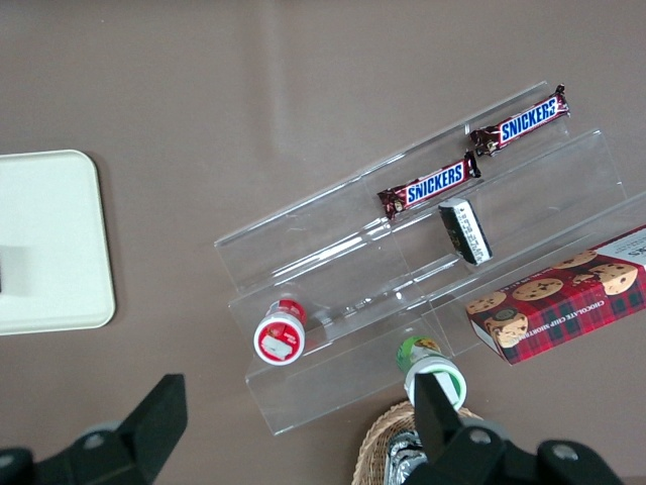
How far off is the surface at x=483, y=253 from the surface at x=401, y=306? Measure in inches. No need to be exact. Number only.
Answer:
6
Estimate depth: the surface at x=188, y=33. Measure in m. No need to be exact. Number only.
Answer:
0.54
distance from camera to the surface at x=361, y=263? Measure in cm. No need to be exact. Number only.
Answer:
57
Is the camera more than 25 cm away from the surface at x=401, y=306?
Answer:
Yes
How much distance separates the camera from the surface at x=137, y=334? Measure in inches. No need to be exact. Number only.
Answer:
23
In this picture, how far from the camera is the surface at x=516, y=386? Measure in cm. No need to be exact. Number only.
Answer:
60
